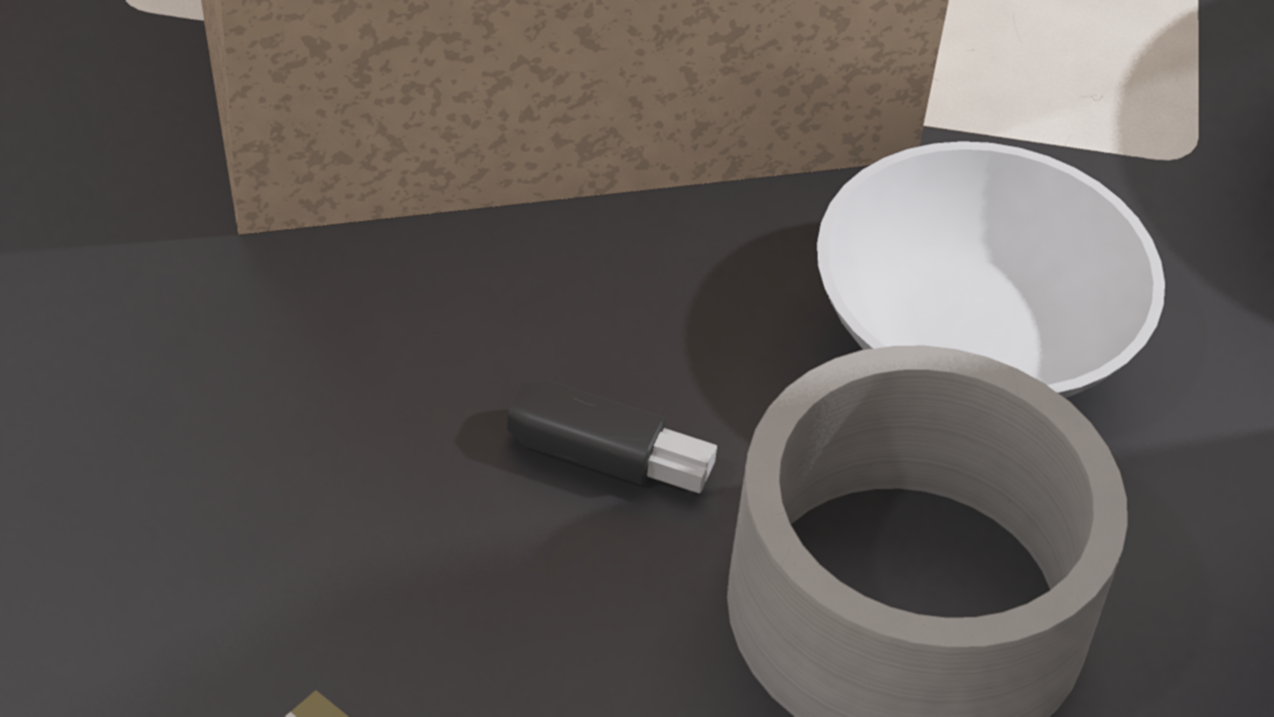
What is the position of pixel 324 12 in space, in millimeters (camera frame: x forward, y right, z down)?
(669, -81, -90)

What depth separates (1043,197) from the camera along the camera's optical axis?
2.381 ft

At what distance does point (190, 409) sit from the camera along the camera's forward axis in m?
0.680

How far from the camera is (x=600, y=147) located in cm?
72.8

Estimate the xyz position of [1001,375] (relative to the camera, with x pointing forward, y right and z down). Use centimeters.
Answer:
(64.2, 9.1, 0.4)

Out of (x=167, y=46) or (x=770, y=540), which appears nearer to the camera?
(x=770, y=540)

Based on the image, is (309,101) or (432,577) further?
(309,101)

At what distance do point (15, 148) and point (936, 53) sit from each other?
265 mm

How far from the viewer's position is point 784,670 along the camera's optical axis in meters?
0.620

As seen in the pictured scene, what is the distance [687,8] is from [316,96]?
103 mm

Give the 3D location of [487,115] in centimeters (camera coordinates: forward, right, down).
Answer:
(70.9, -4.1, -6.7)

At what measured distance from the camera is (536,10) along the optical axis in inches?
26.92

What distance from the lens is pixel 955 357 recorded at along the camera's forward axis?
645 millimetres

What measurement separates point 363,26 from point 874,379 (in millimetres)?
164

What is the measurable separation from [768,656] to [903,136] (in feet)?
0.633

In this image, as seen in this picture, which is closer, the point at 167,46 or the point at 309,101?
the point at 309,101

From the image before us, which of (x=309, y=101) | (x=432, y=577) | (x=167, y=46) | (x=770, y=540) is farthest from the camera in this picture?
(x=167, y=46)

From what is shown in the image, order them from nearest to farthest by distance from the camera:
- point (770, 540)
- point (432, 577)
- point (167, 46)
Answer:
point (770, 540)
point (432, 577)
point (167, 46)

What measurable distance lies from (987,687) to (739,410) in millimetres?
123

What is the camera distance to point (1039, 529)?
2.157ft

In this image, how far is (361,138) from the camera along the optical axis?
705 millimetres

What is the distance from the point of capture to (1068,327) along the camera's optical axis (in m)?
0.714

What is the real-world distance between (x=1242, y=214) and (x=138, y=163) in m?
0.322
